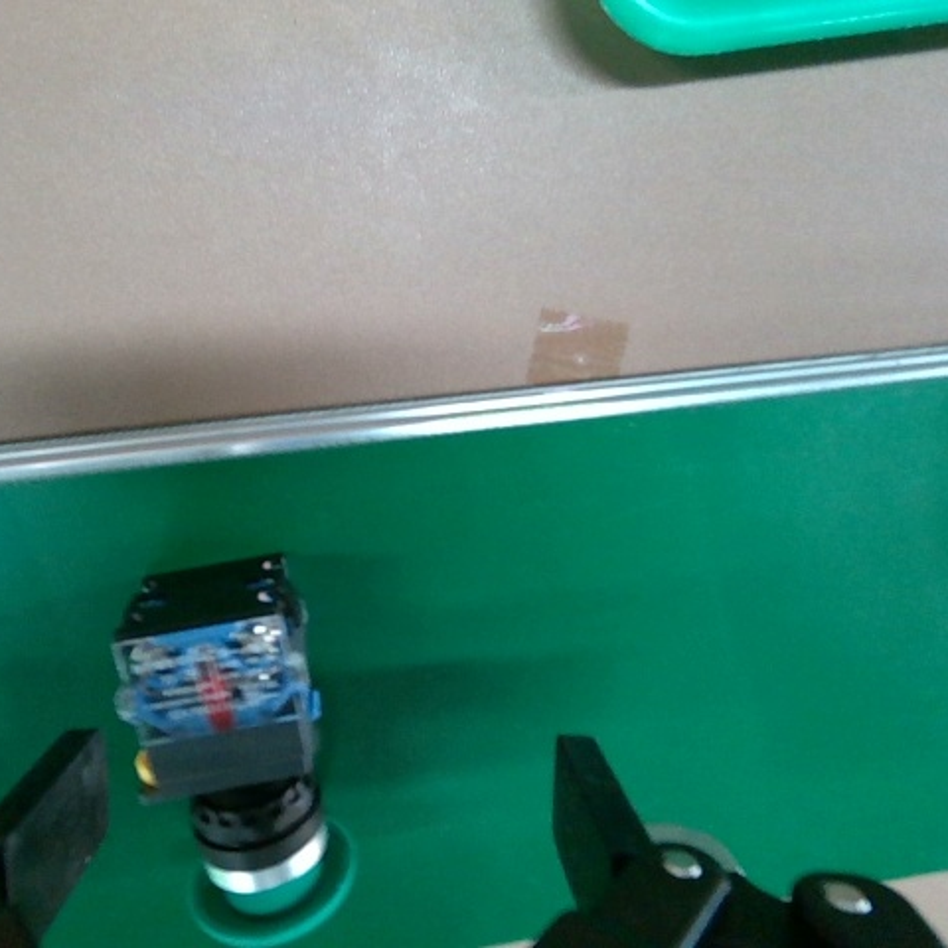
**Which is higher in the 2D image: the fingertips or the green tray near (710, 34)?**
In the 2D image, the green tray near (710, 34) appears higher than the fingertips.

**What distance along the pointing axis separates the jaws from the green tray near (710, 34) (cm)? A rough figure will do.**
Something like 5 cm.

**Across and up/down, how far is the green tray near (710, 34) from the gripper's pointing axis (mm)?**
It's 93 mm to the right and 168 mm up.

